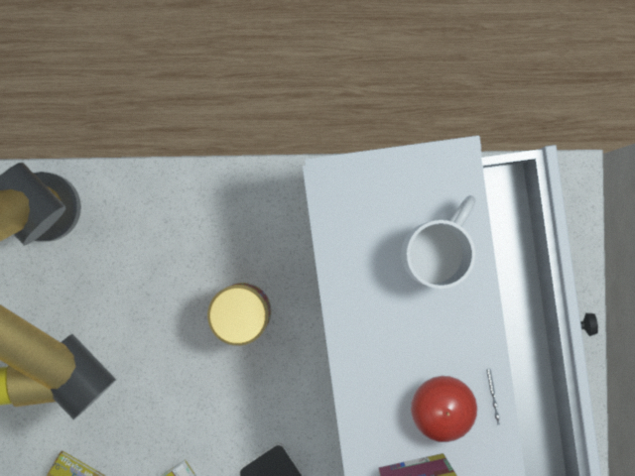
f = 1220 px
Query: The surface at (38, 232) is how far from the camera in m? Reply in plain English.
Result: The depth at the surface at (38, 232) is 1.46 m.
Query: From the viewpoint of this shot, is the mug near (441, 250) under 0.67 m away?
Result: No.
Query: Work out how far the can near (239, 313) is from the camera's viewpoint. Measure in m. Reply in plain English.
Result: The can near (239, 313) appears at a camera distance of 1.48 m.
